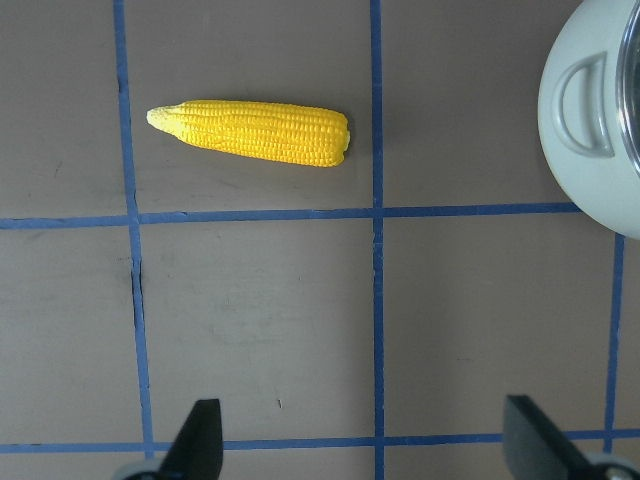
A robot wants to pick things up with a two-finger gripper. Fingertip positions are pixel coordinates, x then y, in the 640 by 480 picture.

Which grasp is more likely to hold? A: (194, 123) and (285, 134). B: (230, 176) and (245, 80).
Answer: B

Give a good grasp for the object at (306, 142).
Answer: [[246, 168], [253, 93]]

